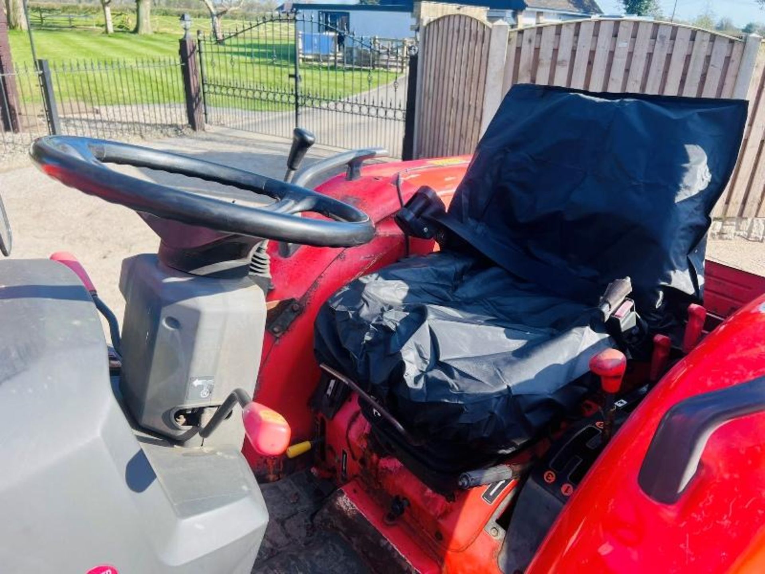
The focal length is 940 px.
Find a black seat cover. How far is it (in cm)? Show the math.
Position in the image: (538, 262)
Opposite edges: (385, 403), (737, 100)
Apparent size = √((737 - 385)² + (403 - 100)²) = 464 px
True size ≈ 76.1 cm
Depth = focal length · true size / apparent size = 940 · 76.1 / 464 = 154.2 cm
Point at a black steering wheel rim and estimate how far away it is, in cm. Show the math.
Position in the image: (195, 206)
Opposite edges: (30, 151), (373, 233)
Apparent size = √((373 - 30)² + (233 - 151)²) = 353 px
True size ≈ 44.5 cm
Depth = focal length · true size / apparent size = 940 · 44.5 / 353 = 118.5 cm
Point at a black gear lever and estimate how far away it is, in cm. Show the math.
Position in the image: (298, 151)
Opposite edges: (286, 181), (306, 129)
Apparent size = √((306 - 286)² + (181 - 129)²) = 56 px
True size ≈ 9.7 cm
Depth = focal length · true size / apparent size = 940 · 9.7 / 56 = 162.8 cm
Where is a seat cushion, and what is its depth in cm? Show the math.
Position in the image: (460, 348)
Opposite edges: (316, 321), (587, 378)
Apparent size = √((587 - 316)² + (378 - 321)²) = 277 px
True size ≈ 41.1 cm
Depth = focal length · true size / apparent size = 940 · 41.1 / 277 = 139.5 cm
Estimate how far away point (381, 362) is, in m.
1.380
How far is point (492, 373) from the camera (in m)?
1.331
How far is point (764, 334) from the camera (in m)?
1.207
